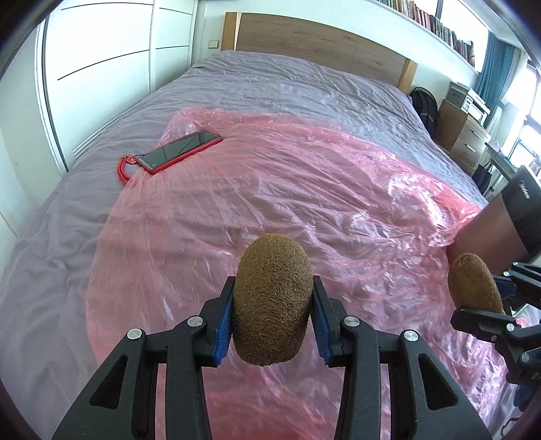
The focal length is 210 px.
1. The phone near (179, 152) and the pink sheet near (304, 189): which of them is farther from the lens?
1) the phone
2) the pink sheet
1
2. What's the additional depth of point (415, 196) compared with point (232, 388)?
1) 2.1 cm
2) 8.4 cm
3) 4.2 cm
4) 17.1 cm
4
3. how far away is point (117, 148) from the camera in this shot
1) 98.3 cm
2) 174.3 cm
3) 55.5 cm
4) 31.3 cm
4
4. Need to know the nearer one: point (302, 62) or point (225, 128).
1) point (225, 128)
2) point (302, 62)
1
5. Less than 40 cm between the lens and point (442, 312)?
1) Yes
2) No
1
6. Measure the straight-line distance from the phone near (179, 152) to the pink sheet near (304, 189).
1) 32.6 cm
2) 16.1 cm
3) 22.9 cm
3
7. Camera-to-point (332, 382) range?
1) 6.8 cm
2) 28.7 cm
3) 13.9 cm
3
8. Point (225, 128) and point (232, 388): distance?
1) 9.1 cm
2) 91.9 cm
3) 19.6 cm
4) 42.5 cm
4
